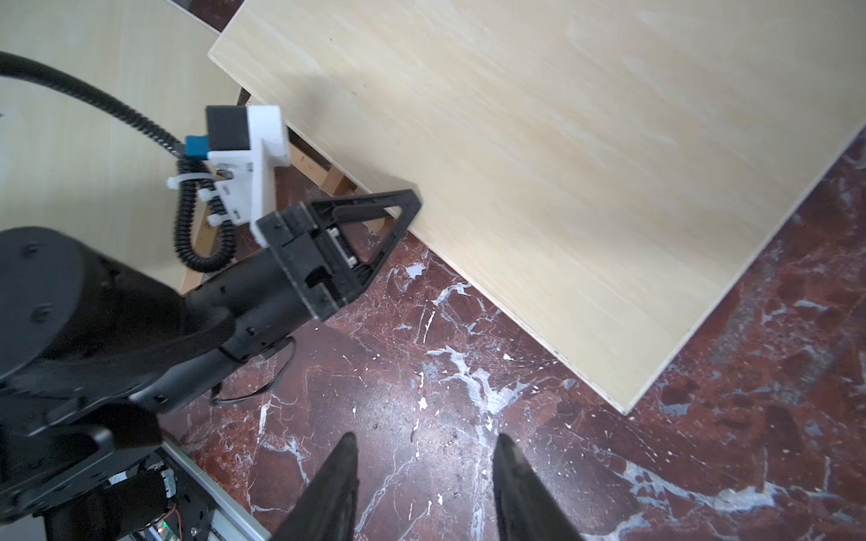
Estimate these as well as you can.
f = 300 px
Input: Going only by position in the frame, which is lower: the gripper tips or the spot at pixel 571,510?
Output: The spot at pixel 571,510
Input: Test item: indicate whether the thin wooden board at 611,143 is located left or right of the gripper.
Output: Right
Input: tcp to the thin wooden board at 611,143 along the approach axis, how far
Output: 6.6 in
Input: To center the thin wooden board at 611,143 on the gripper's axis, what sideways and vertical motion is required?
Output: 5.2 in to the right, then 2.7 in up
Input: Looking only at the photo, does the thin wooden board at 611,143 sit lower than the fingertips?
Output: No
